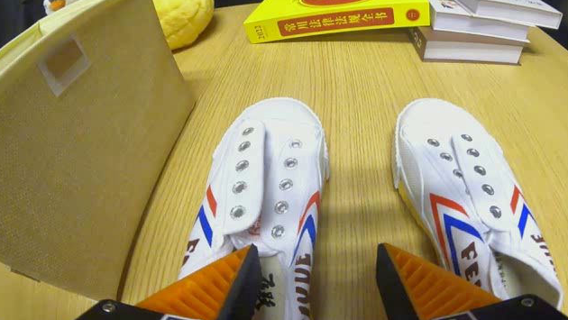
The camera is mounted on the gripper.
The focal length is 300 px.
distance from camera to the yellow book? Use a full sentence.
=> The distance from the camera to the yellow book is 0.336 metres.
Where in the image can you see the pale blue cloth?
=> I'd need a view that shows the pale blue cloth, and this one doesn't.
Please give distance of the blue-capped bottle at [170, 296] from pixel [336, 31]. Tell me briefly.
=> This photo doesn't show any blue-capped bottle.
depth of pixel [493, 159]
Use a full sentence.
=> The distance between the camera and pixel [493, 159] comes out to 0.159 metres.
